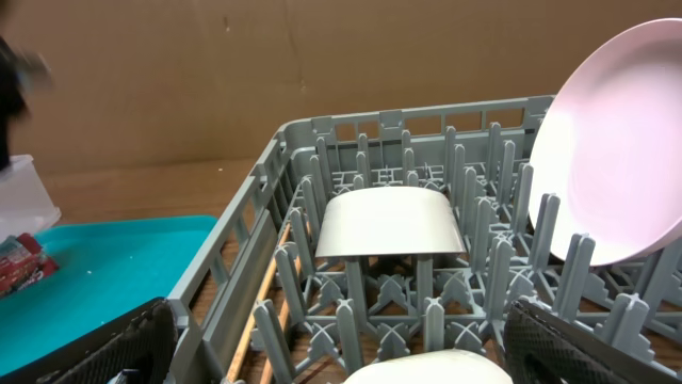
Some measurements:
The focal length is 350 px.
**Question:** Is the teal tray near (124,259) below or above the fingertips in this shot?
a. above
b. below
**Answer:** a

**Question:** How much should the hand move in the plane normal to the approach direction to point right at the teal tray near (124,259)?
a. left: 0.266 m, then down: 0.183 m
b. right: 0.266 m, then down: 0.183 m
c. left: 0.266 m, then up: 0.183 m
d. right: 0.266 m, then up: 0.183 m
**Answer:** a

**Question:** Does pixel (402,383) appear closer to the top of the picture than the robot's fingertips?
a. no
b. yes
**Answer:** a

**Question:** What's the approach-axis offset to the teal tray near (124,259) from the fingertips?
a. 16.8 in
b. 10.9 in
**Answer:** b

